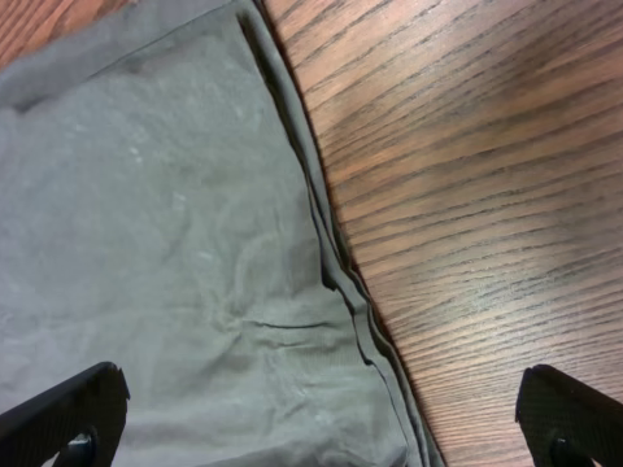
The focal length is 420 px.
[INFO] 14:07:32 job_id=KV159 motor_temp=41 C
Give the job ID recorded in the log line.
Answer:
The job ID is KV159.
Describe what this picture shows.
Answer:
A wrinkled grey-green cloth lies on a brown wood-grain surface, with two black gripper fingers at the lower corners of the view.
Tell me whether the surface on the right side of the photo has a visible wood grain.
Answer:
Yes, the surface on the right has a visible wood grain.
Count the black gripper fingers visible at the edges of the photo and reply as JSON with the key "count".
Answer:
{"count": 2}
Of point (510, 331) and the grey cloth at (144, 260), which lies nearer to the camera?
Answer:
point (510, 331)
